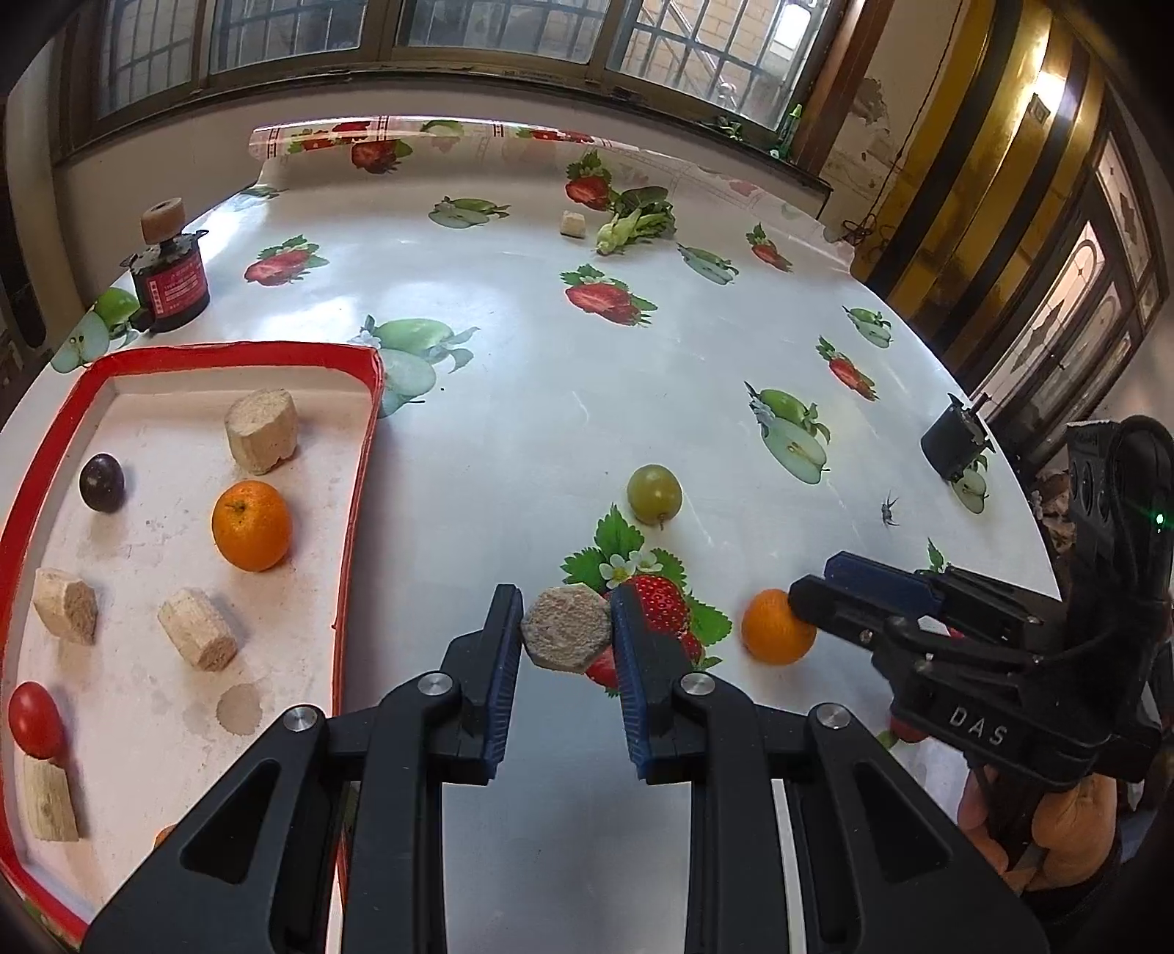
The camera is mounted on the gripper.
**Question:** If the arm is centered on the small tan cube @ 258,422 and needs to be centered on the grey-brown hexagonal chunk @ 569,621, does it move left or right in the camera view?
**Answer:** right

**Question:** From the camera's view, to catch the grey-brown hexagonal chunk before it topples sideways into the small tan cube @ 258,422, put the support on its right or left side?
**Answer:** left

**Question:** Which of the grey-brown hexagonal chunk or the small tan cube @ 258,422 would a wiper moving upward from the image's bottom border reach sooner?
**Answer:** the grey-brown hexagonal chunk

